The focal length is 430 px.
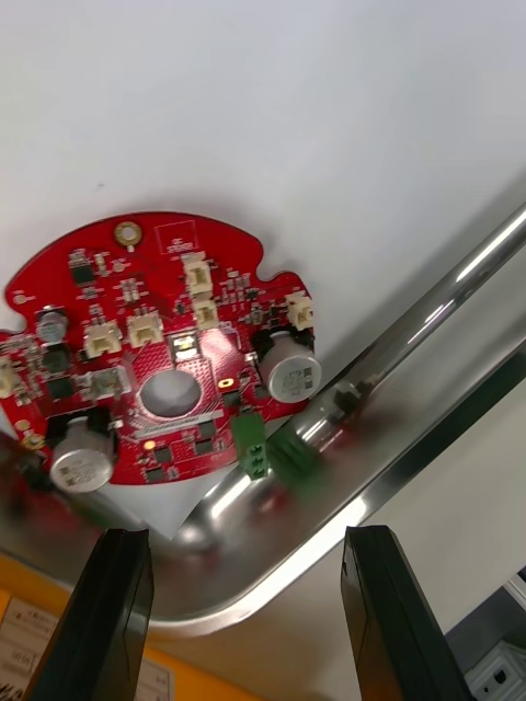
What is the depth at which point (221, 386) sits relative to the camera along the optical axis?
0.432 feet

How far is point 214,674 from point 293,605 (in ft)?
0.16

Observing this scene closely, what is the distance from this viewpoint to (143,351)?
11.9 cm

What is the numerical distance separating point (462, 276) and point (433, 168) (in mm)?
35

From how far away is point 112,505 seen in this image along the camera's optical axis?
144 millimetres

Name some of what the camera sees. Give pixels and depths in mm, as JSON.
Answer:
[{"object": "metal tray", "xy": [438, 318], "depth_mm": 137}]

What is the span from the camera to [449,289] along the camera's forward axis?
0.14 metres

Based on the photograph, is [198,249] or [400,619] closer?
[400,619]

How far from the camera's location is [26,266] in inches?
3.98

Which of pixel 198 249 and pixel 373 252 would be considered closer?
pixel 198 249

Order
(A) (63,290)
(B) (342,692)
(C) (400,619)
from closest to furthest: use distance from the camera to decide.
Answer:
(C) (400,619), (A) (63,290), (B) (342,692)

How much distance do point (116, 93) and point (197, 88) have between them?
0.067 feet

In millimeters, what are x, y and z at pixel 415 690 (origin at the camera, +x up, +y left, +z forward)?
(-52, -24, 64)

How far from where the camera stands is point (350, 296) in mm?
137

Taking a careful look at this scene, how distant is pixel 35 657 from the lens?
0.14m

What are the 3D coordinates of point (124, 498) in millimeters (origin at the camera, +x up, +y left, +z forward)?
(-54, 43, 145)

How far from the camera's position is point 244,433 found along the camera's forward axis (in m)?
0.13

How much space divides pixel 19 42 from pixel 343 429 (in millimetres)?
137
